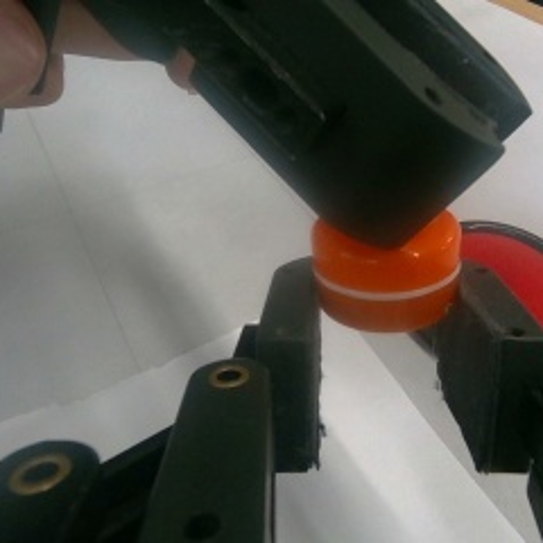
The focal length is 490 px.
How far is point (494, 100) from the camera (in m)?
0.08
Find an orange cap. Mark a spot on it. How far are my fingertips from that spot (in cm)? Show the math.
Where the fingertips would meet: at (375, 299), depth ~ 11.2 cm
Orange cap: at (385, 288), depth ~ 7.4 cm
Ahead = object depth - fingertip depth = 7.4 - 11.2 = -3.8 cm
Right of the fingertips ~ -0.1 cm
Down from the fingertips ~ -0.4 cm
Total distance = sqrt(ahead**2 + right**2 + down**2) = sqrt((-3.8)**2 + (-0.1)**2 + (-0.4)**2) = 3.8 cm
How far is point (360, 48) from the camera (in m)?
0.07
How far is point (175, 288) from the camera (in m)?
0.19
